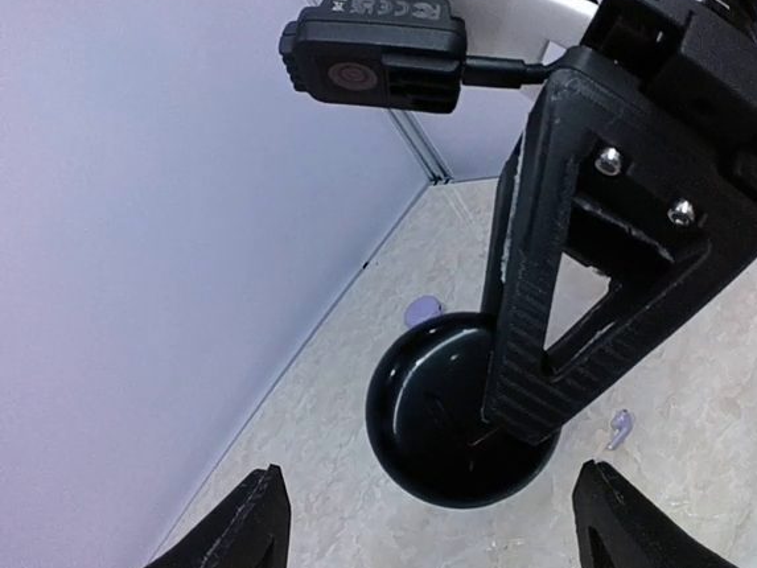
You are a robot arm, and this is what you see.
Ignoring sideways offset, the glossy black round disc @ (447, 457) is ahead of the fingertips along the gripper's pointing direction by 1 cm.
